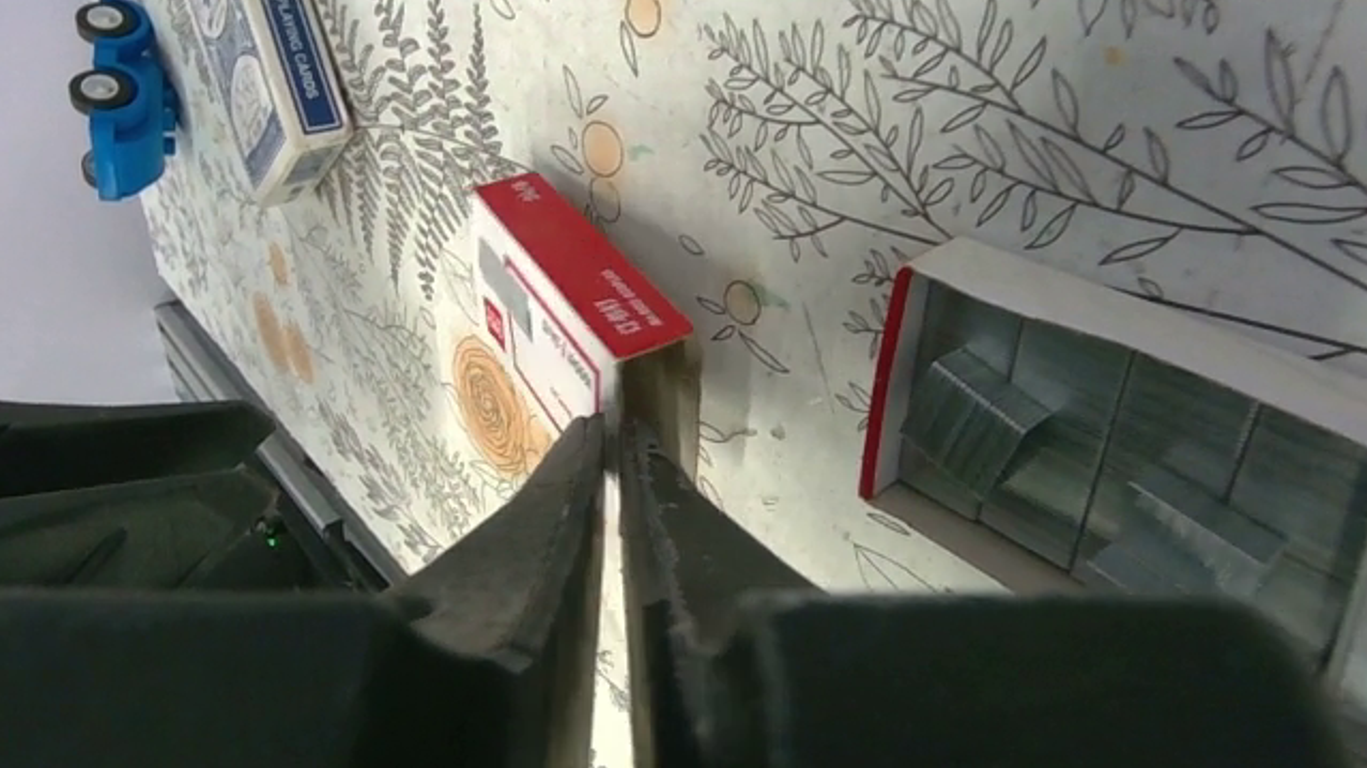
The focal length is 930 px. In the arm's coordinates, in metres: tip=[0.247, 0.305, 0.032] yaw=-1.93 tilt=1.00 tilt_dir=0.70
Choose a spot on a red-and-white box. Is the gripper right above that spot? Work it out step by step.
Red-and-white box: pixel (591, 336)
Spot straight below the gripper: (738, 382)
Error right in the picture ≈ -0.006 m
Error up in the picture ≈ 0.015 m
Picture right, in the arm's axes = (cos(yaw), sin(yaw)) = (cos(-1.93), sin(-1.93)) = (-0.352, -0.936)
Picture up, in the arm's axes = (-sin(yaw), cos(yaw)) = (0.936, -0.352)
Move = error right × picture right + error up × picture up = -0.006 × (-0.352, -0.936) + 0.015 × (0.936, -0.352) = (0.016, 0.000) m
New position = tip + move = (0.247, 0.305) + (0.016, 0.000) = (0.263, 0.305) m
Distance to move = √(0.016² + 0.000²) = 0.016 m
Lined up (within 0.02 m)? 0.016 < 0.02, so yes
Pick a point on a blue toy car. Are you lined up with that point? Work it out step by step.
Blue toy car: pixel (125, 95)
Spot straight below the gripper: (738, 382)
Error right in the picture ≈ -0.364 m
Error up in the picture ≈ -0.005 m, after correcting for the viewing angle (in raw pixels, the point is above the landing spot)
Picture right, in the arm's axes = (cos(yaw), sin(yaw)) = (cos(-1.93), sin(-1.93)) = (-0.352, -0.936)
Picture up, in the arm's axes = (-sin(yaw), cos(yaw)) = (0.936, -0.352)
Move = error right × picture right + error up × picture up = -0.364 × (-0.352, -0.936) + (-0.005) × (0.936, -0.352) = (0.123, 0.342) m
New position = tip + move = (0.247, 0.305) + (0.123, 0.342) = (0.370, 0.647) m
Distance to move = √(0.123² + 0.342²) = 0.363 m
Lined up (within 0.02 m)? 0.363 ≥ 0.02, so no
